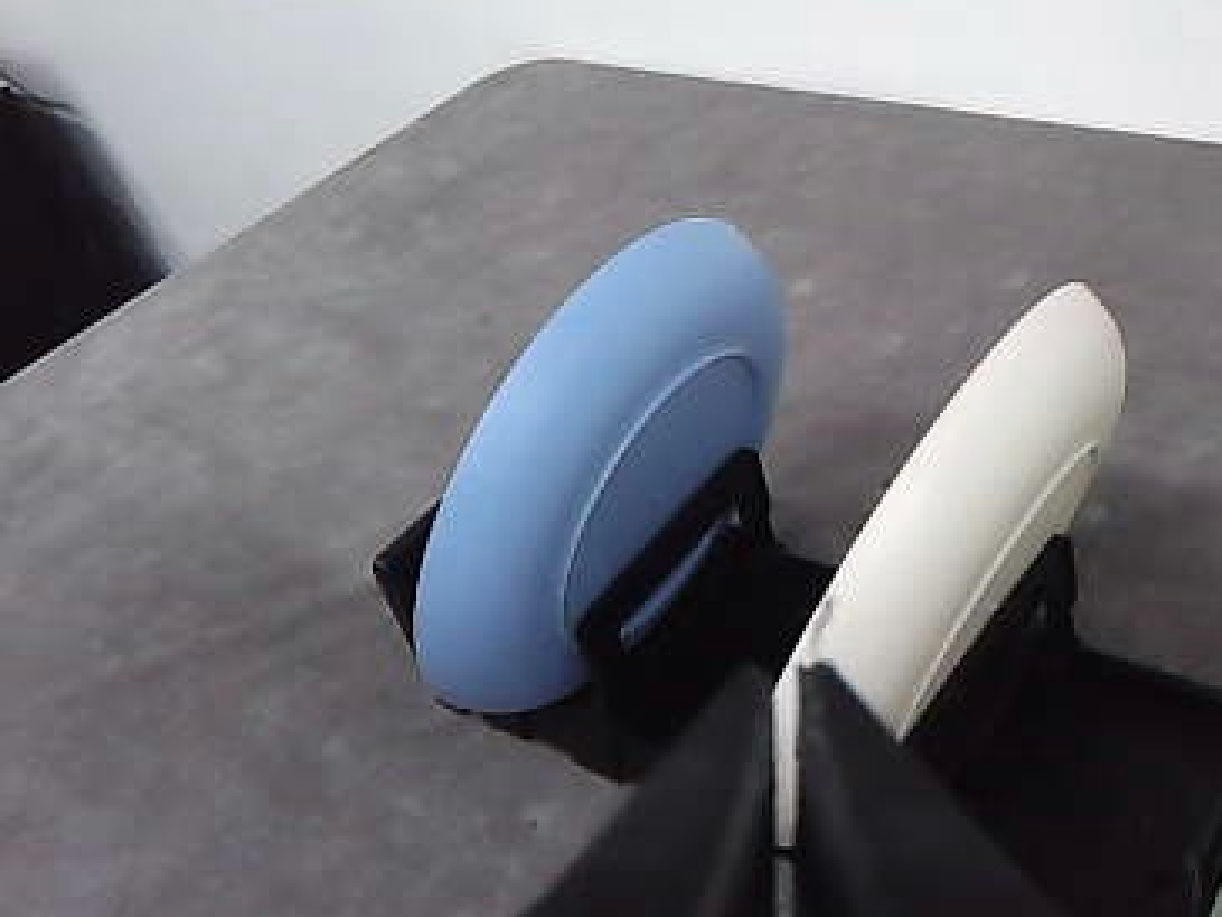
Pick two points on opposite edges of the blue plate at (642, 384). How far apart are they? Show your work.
Real size ≈ 18.4 cm
Opposite edges: (430, 685), (750, 249)
Size in pixels = √((750 − 430)² + (685 − 249)²) = 541 px
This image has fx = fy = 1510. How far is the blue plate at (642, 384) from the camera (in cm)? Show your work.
Distance = focal length × real size ÷ size in pixels = 1510 × 18.4 ÷ 541 = 51.4 cm
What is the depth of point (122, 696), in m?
0.666
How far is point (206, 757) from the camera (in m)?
0.623
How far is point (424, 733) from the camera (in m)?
0.606
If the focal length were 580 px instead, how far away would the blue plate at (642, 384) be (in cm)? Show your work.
Distance = focal length × real size ÷ size in pixels = 580 × 18.4 ÷ 541 = 19.7 cm
